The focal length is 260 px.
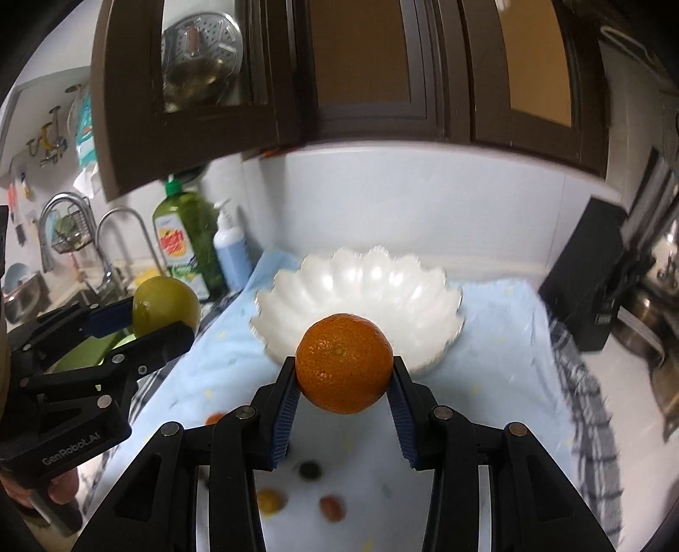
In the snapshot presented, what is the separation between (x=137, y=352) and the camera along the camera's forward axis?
0.09 m

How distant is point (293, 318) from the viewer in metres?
0.39

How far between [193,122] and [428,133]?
1.387 ft

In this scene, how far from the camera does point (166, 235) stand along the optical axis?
1.255 ft

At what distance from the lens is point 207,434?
0.220 feet

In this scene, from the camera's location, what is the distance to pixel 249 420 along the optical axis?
72 millimetres

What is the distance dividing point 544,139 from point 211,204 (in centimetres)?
67.0

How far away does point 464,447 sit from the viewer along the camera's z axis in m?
0.06

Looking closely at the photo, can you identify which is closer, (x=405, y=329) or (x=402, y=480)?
(x=402, y=480)

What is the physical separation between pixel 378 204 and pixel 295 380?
373 mm

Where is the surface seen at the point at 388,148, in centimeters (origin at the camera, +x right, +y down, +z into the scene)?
(7.1, -22.4, 36.1)

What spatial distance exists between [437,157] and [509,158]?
0.13m

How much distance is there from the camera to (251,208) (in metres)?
0.46

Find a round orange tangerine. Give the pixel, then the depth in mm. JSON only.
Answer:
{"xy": [344, 363], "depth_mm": 94}

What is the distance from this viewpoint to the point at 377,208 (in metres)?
0.42

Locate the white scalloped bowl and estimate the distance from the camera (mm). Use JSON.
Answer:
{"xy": [361, 293], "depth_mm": 444}

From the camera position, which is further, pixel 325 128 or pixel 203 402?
pixel 325 128

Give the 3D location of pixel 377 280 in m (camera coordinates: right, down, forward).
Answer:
(0.058, -0.019, 0.443)

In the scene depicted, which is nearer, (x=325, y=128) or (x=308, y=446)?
(x=308, y=446)
